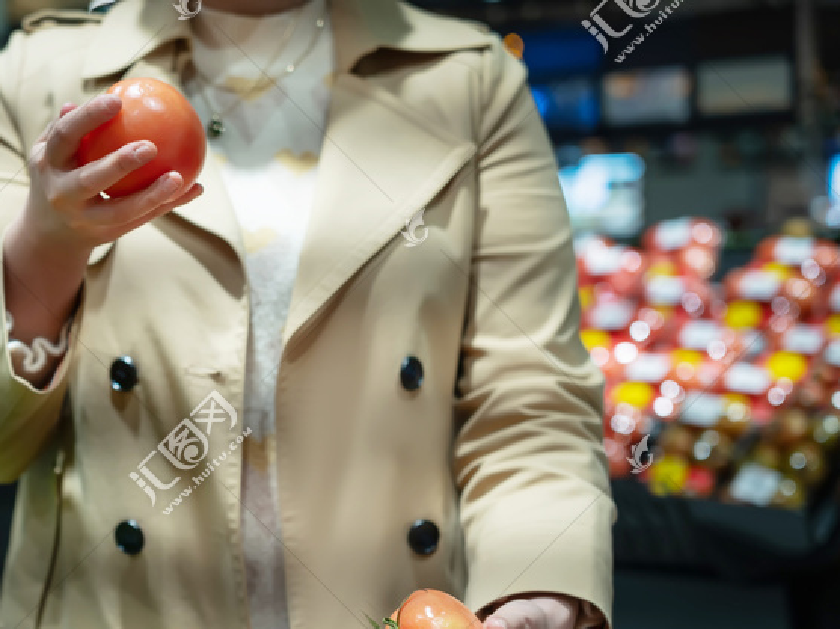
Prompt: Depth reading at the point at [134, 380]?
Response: 1.24 m

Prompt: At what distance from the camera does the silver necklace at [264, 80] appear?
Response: 1.28 m

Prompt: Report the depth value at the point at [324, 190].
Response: 1.23 m

